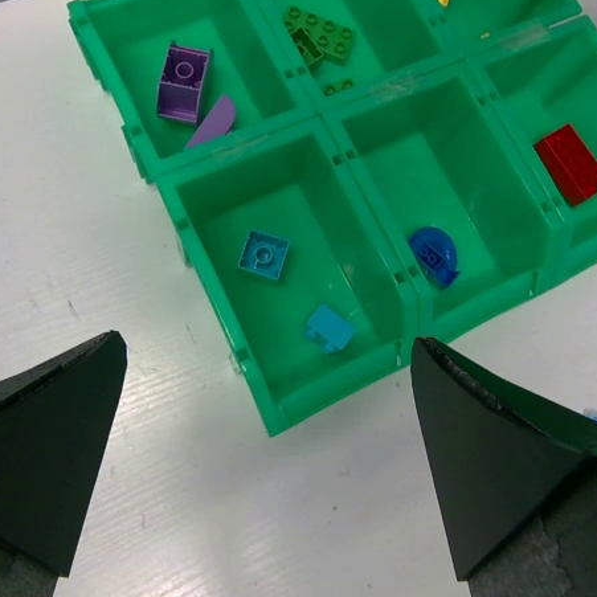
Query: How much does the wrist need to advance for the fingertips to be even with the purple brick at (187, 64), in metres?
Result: about 0.292 metres
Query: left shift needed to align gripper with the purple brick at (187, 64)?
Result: yes
